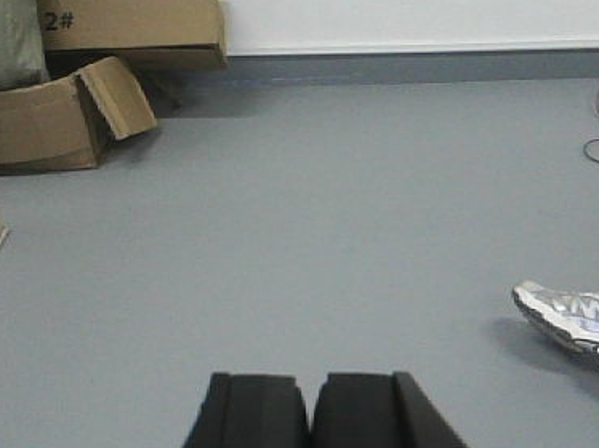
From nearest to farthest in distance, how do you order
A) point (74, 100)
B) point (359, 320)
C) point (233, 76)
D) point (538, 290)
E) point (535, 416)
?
point (535, 416) < point (538, 290) < point (359, 320) < point (74, 100) < point (233, 76)

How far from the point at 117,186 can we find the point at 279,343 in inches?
29.82

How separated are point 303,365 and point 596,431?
0.504 m

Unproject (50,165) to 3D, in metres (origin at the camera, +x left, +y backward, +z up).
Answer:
(0.655, -2.111, 0.154)

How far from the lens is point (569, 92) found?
247.4 cm

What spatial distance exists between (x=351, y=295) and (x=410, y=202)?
1.337 ft

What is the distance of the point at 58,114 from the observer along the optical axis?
201.3 cm

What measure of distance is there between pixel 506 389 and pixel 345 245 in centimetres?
53.1

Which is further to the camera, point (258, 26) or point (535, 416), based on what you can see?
point (258, 26)

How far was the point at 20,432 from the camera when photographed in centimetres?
133.2

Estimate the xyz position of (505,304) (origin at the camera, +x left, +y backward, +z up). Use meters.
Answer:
(-0.409, -1.583, -0.161)

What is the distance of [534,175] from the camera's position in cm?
202.9

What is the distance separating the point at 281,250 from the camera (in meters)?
1.769

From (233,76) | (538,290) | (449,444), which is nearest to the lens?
(449,444)

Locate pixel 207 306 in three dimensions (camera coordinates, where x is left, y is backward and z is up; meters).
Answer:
(0.185, -1.603, -0.166)

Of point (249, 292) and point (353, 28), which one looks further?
point (353, 28)

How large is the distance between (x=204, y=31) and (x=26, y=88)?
50.0 centimetres

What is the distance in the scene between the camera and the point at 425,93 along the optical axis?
2.490 metres

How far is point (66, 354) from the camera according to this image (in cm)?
149.2

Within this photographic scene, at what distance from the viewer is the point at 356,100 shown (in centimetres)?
246.8

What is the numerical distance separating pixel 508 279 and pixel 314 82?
1.144 metres

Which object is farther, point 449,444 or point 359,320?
point 359,320

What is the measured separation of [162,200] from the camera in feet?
6.461
